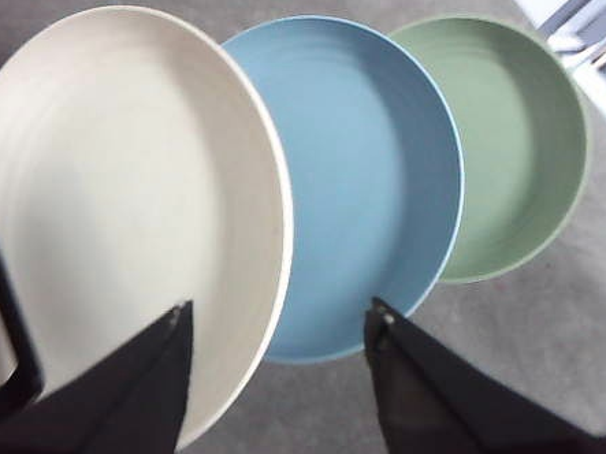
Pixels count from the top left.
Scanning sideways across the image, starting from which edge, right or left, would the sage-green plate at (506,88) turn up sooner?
right
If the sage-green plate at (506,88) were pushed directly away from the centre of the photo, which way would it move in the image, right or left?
right
